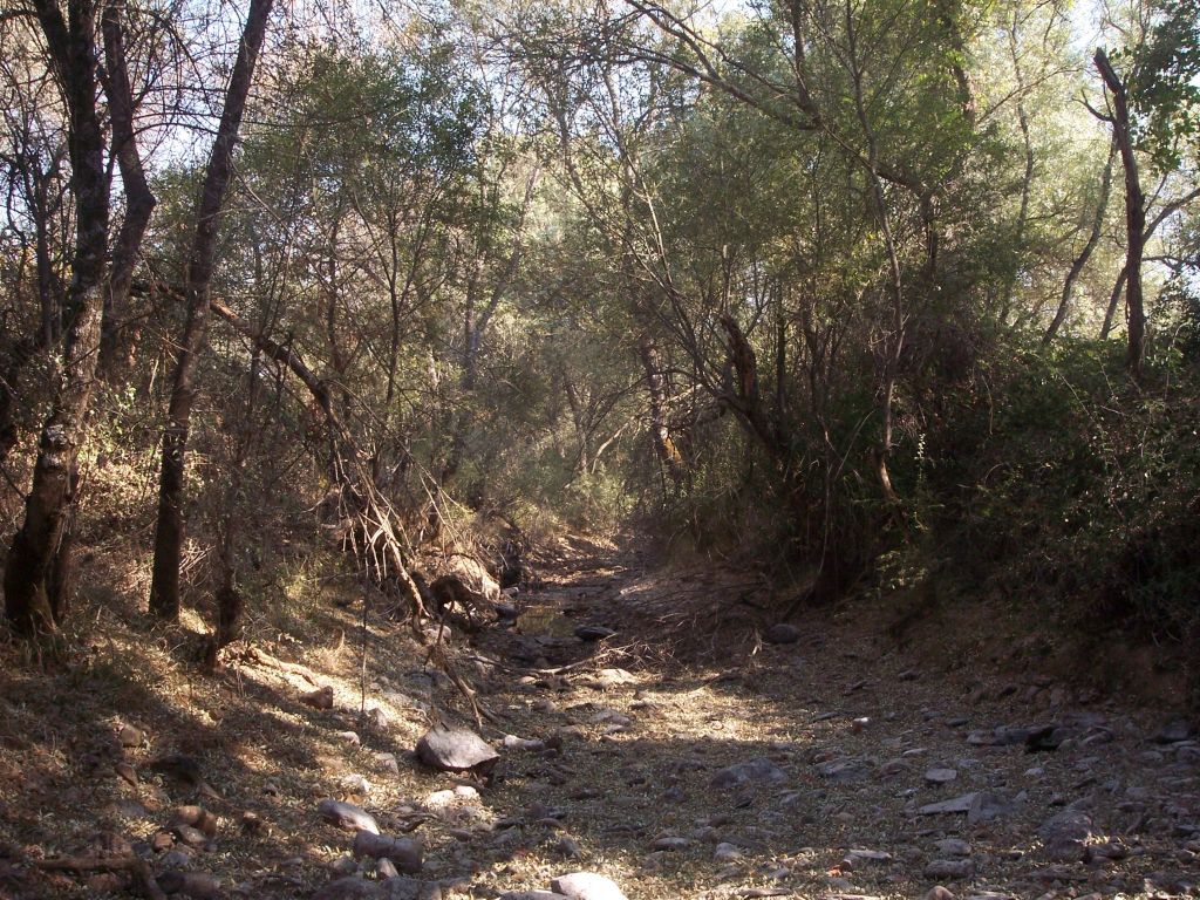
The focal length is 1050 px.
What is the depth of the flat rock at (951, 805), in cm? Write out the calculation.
Opposite edges: (917, 813), (977, 797)
Real size ≈ 33.7 cm
Size in pixels = sqrt((977 - 917)^2 + (813 - 797)^2) = 62 px
Distance = focal length * real size / size in pixels = 1050 * 33.7 / 62 = 570.7 cm
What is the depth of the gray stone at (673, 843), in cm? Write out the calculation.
Opposite edges: (651, 844), (690, 844)
Real size ≈ 20.2 cm
Size in pixels = 690 - 651 = 39 px
Distance = focal length * real size / size in pixels = 1050 * 20.2 / 39 = 543.8 cm
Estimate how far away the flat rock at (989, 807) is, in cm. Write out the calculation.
Opposite edges: (967, 814), (1012, 804)
Real size ≈ 23.9 cm
Size in pixels = sqrt((1012 - 967)^2 + (814 - 804)^2) = 46 px
Distance = focal length * real size / size in pixels = 1050 * 23.9 / 46 = 545.5 cm
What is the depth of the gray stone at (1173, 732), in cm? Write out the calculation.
Opposite edges: (1154, 738), (1192, 729)
Real size ≈ 23.3 cm
Size in pixels = sqrt((1192 - 1154)^2 + (738 - 729)^2) = 39 px
Distance = focal length * real size / size in pixels = 1050 * 23.3 / 39 = 627.3 cm
